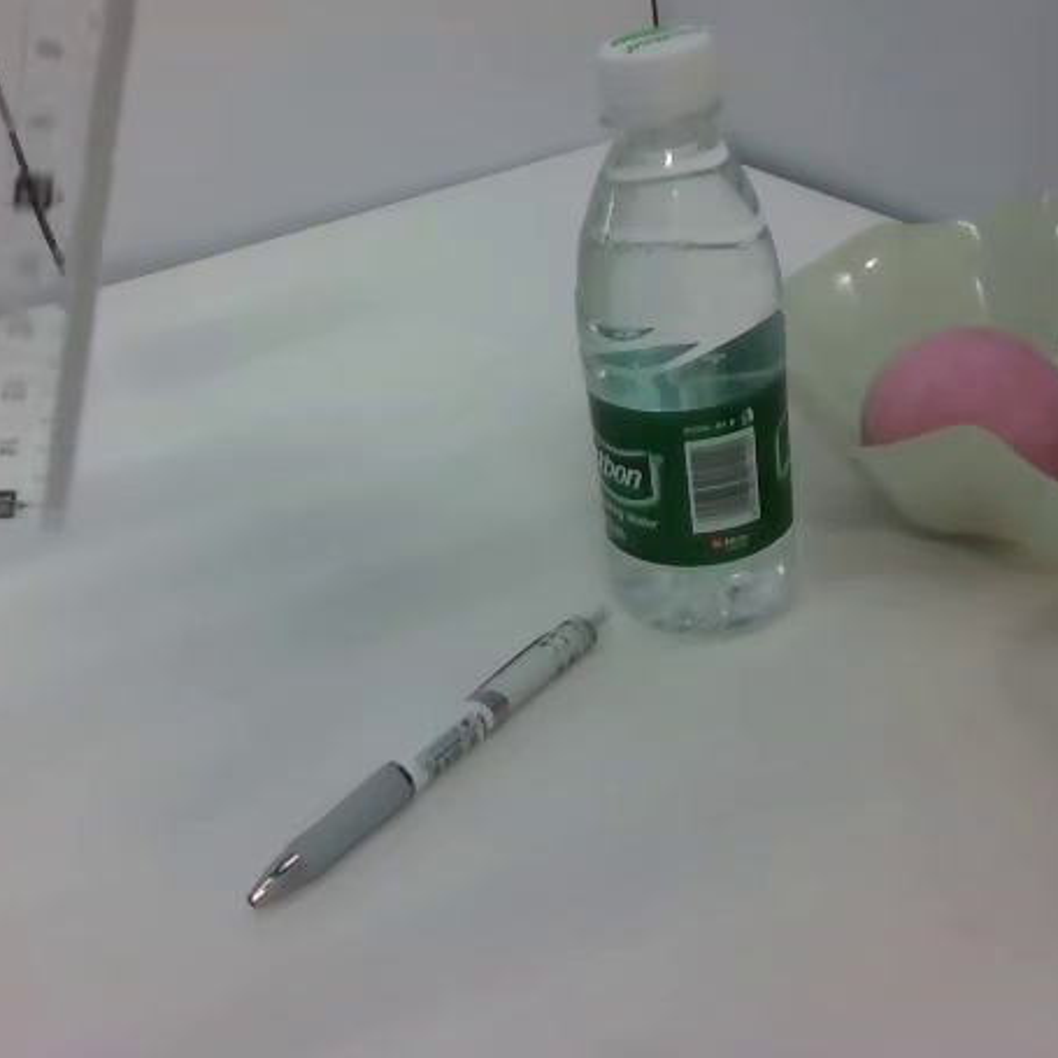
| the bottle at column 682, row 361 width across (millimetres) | 57 |
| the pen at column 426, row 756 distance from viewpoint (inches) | 16 |
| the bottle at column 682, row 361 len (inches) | 7 |
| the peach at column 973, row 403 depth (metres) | 0.44 |
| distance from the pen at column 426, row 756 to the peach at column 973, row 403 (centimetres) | 20 |
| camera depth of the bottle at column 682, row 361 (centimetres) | 40 |
